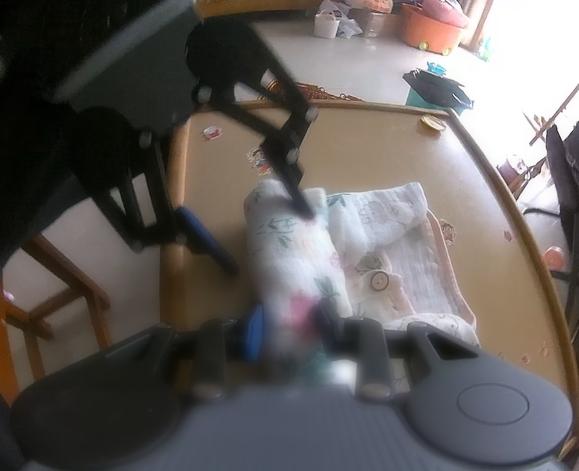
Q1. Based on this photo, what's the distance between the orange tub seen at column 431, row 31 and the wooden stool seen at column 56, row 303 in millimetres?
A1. approx. 2549 millimeters

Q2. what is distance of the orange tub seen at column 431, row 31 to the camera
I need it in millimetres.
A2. approx. 1547 millimeters

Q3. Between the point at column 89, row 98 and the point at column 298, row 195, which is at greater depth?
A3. the point at column 298, row 195

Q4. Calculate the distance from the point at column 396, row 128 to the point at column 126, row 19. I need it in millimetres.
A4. approx. 318 millimeters

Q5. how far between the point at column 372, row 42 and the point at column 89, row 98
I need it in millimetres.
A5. approx. 2118 millimeters

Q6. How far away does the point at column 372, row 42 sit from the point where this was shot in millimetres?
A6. approx. 1639 millimeters

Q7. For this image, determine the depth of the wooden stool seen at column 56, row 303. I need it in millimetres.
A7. approx. 507 millimeters

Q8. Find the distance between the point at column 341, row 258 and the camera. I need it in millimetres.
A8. approx. 202 millimeters

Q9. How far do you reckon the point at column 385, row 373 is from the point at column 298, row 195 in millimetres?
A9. approx. 137 millimeters

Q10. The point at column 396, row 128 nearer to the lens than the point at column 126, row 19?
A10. no

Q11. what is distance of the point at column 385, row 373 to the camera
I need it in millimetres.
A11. approx. 62 millimeters

